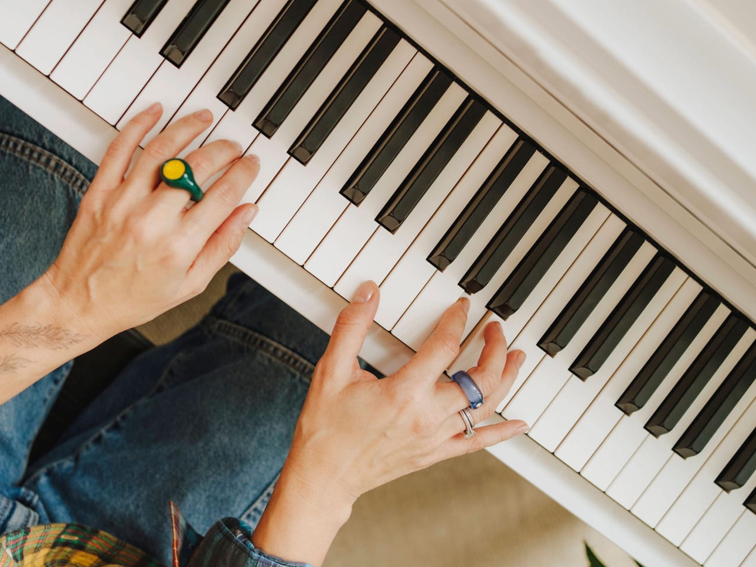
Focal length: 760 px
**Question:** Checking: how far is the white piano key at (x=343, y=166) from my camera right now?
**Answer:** About 0.465 m.

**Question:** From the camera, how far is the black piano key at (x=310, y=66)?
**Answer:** About 0.449 m.

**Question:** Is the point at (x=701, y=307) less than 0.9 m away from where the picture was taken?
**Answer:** Yes.

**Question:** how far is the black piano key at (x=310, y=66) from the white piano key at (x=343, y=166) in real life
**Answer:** About 0.062 m.

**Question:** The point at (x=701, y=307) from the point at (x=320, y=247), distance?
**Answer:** About 0.247 m.

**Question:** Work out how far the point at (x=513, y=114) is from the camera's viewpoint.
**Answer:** About 0.450 m.

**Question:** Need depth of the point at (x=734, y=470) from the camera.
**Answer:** About 0.510 m.

